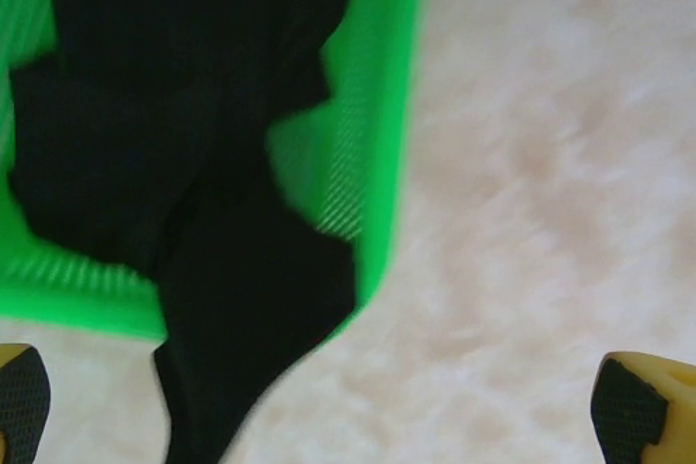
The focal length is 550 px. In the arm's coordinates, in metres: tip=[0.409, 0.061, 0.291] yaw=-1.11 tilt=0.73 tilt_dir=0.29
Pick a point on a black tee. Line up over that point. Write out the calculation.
Black tee: pixel (184, 114)
Spot straight below the gripper: (253, 336)
Gap right in the image ≈ -0.046 m
Gap up in the image ≈ 0.125 m
Image right, in the arm's axes = (cos(yaw), sin(yaw)) = (cos(-1.11), sin(-1.11)) = (0.445, -0.896)
Image up, in the arm's axes = (-sin(yaw), cos(yaw)) = (0.896, 0.445)
Move = gap right × image right + gap up × image up = -0.046 × (0.445, -0.896) + 0.125 × (0.896, 0.445) = (0.092, 0.097) m
New position = tip + move = (0.409, 0.061) + (0.092, 0.097) = (0.501, 0.158) m
Distance to move = √(0.092² + 0.097²) = 0.134 m
Lined up before moving (within 0.02 m)? 0.134 ≥ 0.02, so no
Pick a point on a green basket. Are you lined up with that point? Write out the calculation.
Green basket: pixel (397, 44)
Spot straight below the gripper: (253, 336)
Gap right in the image ≈ 0.069 m
Gap up in the image ≈ 0.158 m
Image right, in the arm's axes = (cos(yaw), sin(yaw)) = (cos(-1.11), sin(-1.11)) = (0.445, -0.896)
Image up, in the arm's axes = (-sin(yaw), cos(yaw)) = (0.896, 0.445)
Move = gap right × image right + gap up × image up = 0.069 × (0.445, -0.896) + 0.158 × (0.896, 0.445) = (0.172, 0.008) m
New position = tip + move = (0.409, 0.061) + (0.172, 0.008) = (0.581, 0.069) m
Distance to move = √(0.172² + 0.008²) = 0.172 m
Lined up (within 0.02 m)? 0.172 ≥ 0.02, so no
